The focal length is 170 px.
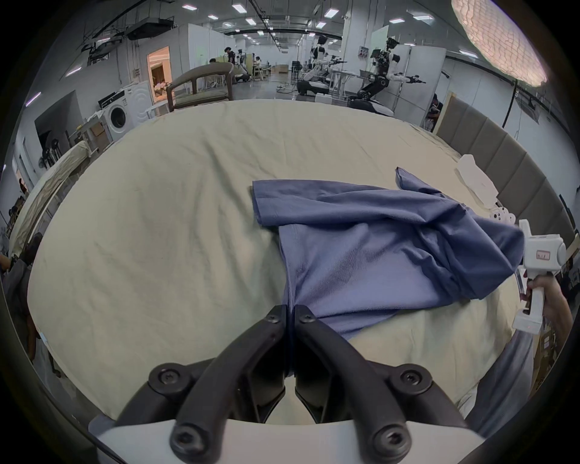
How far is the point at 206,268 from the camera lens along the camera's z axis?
178mm

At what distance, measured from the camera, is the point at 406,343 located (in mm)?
136

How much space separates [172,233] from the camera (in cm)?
20.1

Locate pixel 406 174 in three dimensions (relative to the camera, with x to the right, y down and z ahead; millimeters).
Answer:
(279, -139, 334)

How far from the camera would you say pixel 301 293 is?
152 millimetres

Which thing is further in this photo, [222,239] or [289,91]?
[289,91]

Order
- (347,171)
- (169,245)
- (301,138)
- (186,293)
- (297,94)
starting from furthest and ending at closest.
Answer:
1. (297,94)
2. (301,138)
3. (347,171)
4. (169,245)
5. (186,293)

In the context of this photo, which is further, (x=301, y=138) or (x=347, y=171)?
(x=301, y=138)

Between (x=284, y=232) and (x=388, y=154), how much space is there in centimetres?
41.8

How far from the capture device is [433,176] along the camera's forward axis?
377 mm

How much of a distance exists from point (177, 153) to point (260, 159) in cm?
22.5

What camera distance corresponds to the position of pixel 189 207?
0.231m

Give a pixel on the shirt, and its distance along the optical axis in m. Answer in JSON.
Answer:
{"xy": [376, 251], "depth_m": 0.189}

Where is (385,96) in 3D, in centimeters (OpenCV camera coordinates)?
(203.3, -290.0, 250.8)

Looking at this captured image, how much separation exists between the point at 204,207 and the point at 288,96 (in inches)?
154.95

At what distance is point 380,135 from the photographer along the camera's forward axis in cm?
49.2

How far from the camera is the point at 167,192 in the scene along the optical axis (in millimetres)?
248

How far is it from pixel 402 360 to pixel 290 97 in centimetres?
400.9
